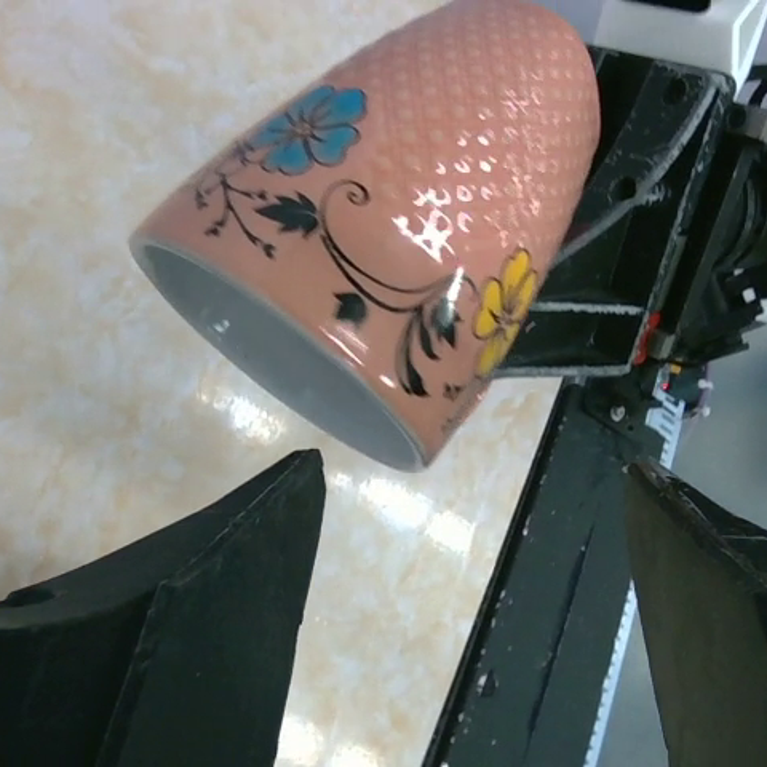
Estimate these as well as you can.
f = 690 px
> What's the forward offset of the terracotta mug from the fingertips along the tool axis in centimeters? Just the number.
2.5
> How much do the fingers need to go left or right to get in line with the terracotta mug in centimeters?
left by 2.4
